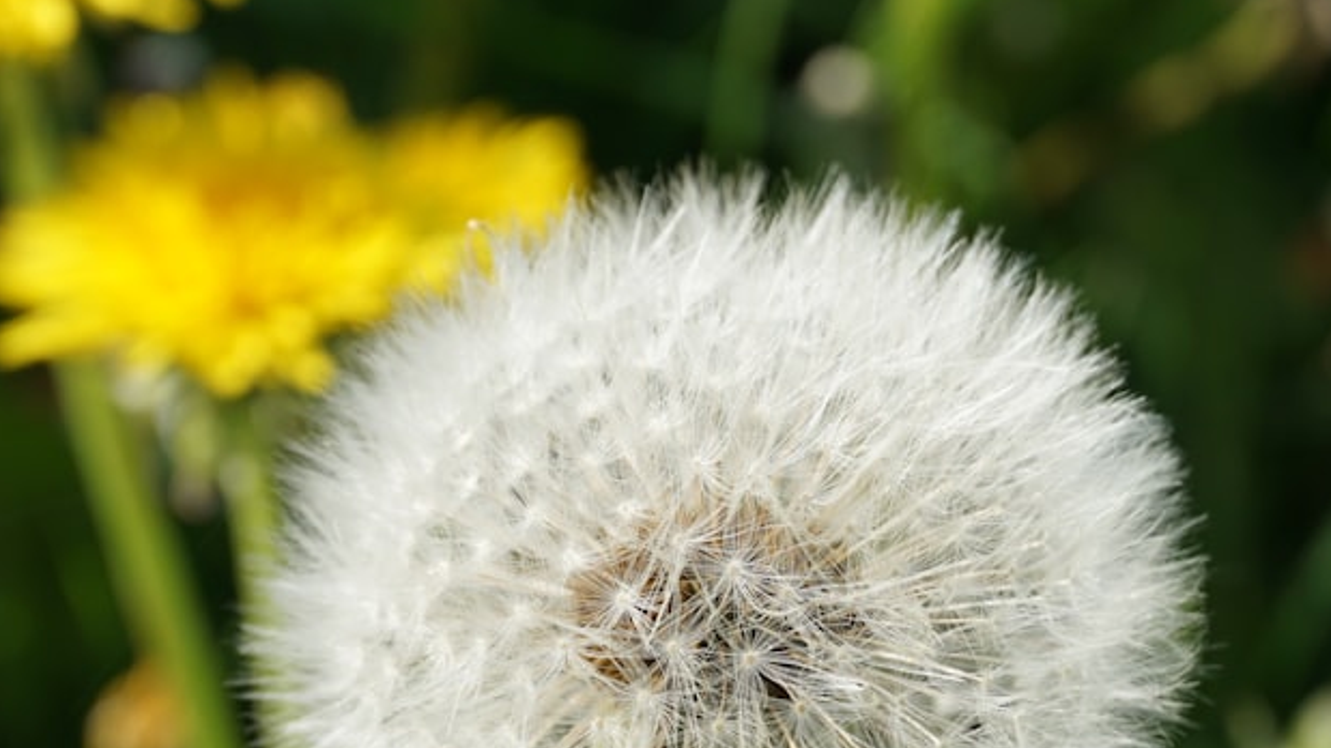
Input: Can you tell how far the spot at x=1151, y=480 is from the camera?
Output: 0.176 metres
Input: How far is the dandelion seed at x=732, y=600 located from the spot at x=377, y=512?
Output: 0.019 metres
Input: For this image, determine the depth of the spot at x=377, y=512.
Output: 0.183 metres
